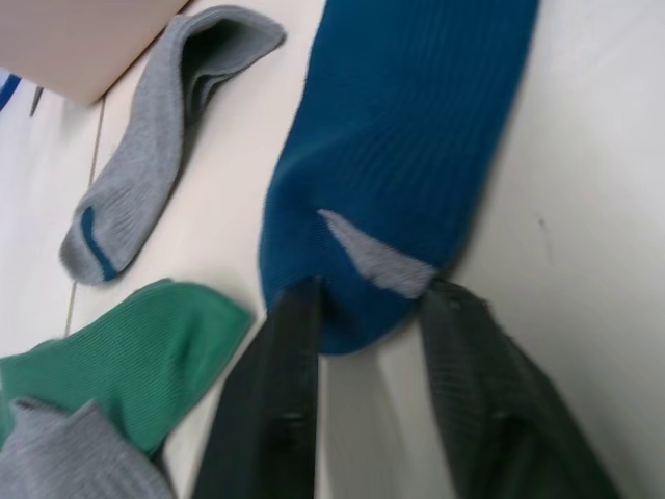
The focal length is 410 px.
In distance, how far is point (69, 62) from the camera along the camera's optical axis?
265mm

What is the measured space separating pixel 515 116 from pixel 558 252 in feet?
0.114

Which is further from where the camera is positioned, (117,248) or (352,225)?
(117,248)

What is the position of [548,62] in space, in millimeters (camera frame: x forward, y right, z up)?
(98, 52, 45)

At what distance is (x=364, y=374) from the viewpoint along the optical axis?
0.328 feet

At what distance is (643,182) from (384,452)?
7.8 centimetres

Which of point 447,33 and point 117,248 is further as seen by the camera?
point 117,248

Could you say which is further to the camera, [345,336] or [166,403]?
[166,403]

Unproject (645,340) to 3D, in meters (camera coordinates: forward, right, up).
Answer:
(0.072, 0.056, -0.016)

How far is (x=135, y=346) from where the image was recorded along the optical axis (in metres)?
0.138

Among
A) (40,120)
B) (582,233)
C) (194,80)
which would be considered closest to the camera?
(582,233)

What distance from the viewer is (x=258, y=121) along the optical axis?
166 mm

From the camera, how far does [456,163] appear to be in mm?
95

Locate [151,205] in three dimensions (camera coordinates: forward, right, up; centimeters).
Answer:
(19.2, -8.5, 2.1)

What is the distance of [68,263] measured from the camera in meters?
0.215

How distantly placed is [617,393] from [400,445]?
4.4cm

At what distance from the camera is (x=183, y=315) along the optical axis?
0.435ft

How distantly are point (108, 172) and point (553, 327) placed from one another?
0.765 ft

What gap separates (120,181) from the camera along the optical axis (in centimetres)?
21.5

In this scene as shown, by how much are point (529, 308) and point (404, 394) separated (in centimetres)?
3.3

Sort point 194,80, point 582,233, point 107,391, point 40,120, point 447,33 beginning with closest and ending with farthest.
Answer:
1. point 582,233
2. point 447,33
3. point 107,391
4. point 194,80
5. point 40,120

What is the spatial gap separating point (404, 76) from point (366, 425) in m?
0.091

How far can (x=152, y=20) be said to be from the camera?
0.251 metres
